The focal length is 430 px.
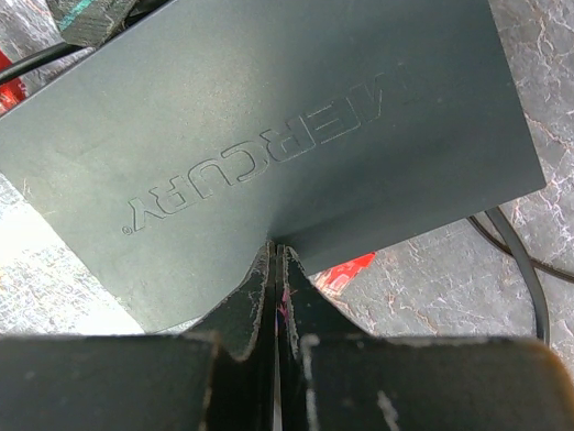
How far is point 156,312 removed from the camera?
172 mm

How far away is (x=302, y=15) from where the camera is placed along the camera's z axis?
11.2 centimetres

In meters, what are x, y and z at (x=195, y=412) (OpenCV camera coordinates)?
(-0.007, 0.014, 0.032)

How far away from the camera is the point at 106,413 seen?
0.102 feet

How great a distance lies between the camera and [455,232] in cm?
18.0

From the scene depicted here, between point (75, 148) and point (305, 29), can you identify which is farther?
point (75, 148)

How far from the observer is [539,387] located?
3.2 cm

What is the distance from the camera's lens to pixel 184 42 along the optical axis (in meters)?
0.119

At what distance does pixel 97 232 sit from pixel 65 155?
0.099 feet

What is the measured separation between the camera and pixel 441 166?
0.130 metres

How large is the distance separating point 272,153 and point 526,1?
0.321 ft

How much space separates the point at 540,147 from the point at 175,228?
13.9 centimetres

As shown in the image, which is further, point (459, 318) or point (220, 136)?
point (459, 318)

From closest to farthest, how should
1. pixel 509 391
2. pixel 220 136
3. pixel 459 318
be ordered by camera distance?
pixel 509 391, pixel 220 136, pixel 459 318

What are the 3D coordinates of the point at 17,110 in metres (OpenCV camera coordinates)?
(-0.087, -0.034, 0.135)

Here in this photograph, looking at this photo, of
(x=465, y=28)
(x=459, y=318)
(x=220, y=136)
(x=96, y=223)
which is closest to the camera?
(x=465, y=28)

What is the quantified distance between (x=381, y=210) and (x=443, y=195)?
0.020 metres

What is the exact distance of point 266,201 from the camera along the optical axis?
14.2 cm

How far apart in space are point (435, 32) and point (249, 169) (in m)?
0.067

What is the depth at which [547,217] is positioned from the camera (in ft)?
0.573

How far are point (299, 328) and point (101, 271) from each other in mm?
111

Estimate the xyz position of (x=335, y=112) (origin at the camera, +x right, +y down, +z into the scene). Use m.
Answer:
(0.014, -0.030, 0.125)

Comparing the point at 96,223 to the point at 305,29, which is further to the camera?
the point at 96,223
